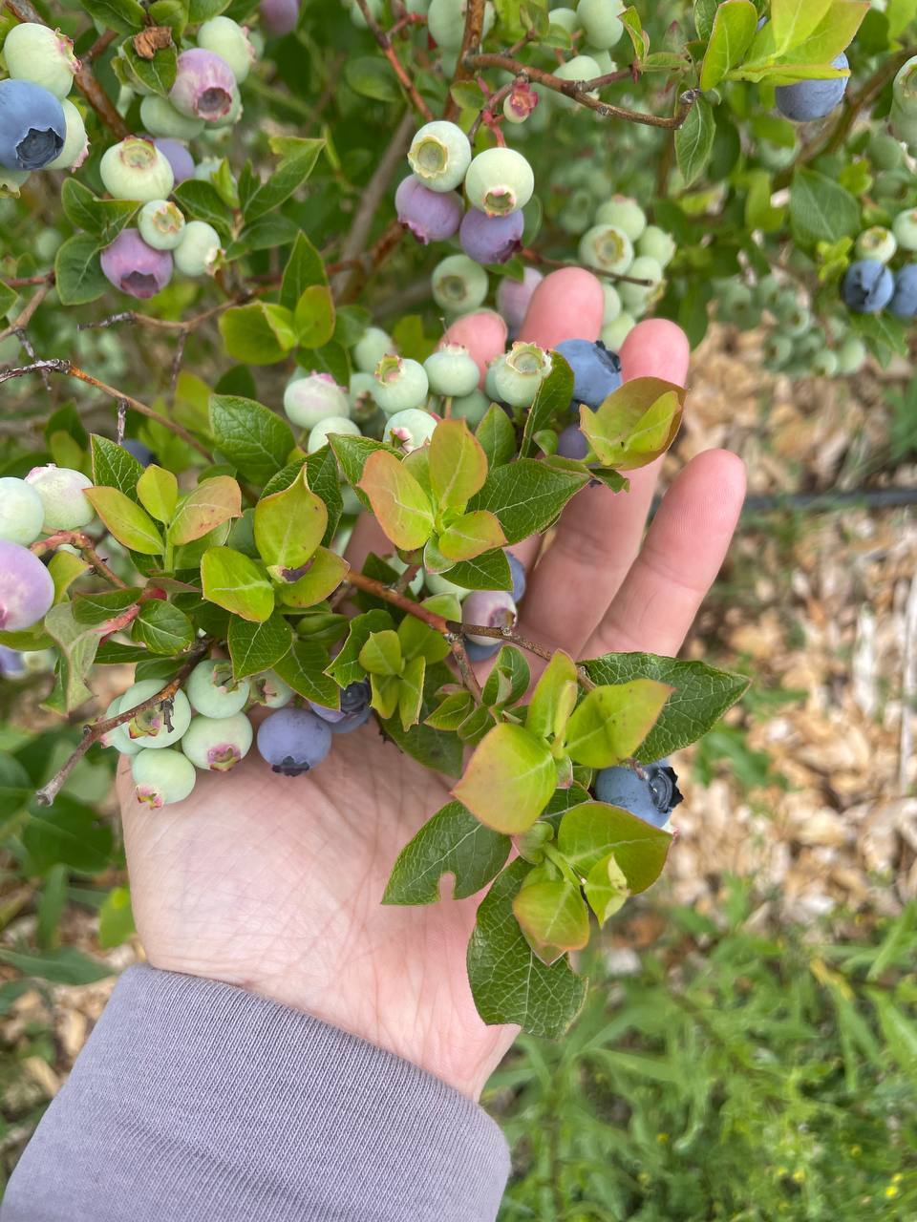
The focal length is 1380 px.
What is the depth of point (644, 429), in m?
0.276
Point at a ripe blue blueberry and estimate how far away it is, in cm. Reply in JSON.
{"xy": [641, 790], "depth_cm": 27.0}
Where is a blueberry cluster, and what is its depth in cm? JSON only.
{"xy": [223, 729], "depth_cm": 29.7}
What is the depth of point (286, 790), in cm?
35.4
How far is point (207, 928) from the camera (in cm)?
34.2
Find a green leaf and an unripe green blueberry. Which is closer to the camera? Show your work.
Green leaf: pixel (518, 968), depth ~ 26.8 cm
Unripe green blueberry: pixel (136, 170), depth ~ 29.7 cm
Comparison: 26.8 < 29.7
Closer to the camera: green leaf
